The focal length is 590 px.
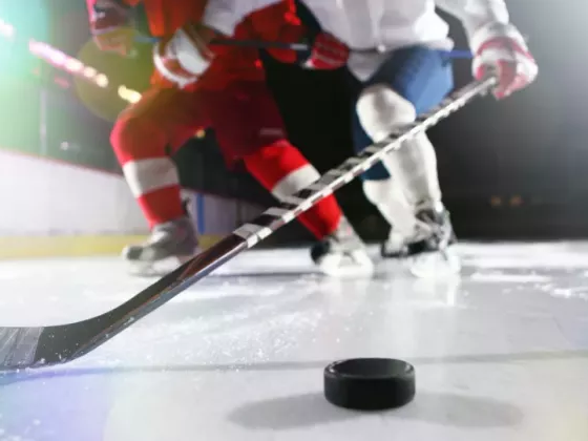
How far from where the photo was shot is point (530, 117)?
1.94 m

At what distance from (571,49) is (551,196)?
589 millimetres

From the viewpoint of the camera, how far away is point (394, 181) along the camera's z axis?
5.38 ft

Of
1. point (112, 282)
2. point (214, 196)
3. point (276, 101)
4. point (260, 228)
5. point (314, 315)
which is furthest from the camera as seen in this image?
point (214, 196)

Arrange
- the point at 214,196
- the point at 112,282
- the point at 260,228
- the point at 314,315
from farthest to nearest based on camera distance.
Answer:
the point at 214,196 > the point at 112,282 > the point at 314,315 > the point at 260,228

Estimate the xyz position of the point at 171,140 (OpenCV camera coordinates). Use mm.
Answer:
(-327, -215, 1575)

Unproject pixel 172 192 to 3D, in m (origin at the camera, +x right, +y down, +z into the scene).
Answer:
(-0.33, -0.07, 1.58)

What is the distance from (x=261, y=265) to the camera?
179 cm

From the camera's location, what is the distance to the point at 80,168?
1.88 meters

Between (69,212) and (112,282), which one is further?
(69,212)

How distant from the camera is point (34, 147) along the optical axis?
1.88 m

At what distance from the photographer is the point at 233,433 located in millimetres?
468

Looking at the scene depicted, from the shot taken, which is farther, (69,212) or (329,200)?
(69,212)

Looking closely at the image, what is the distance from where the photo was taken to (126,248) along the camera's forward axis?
1.57 m

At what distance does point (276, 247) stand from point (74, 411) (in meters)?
1.84

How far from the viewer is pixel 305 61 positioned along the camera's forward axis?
5.66 ft

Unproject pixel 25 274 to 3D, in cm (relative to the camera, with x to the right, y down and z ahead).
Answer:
(-73, 15, 160)

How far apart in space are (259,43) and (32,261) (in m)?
1.06

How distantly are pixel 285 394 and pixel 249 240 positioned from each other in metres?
0.25

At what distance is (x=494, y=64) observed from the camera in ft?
4.84

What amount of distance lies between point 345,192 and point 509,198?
75cm

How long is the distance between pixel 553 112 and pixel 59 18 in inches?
61.3

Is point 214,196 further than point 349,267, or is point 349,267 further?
point 214,196
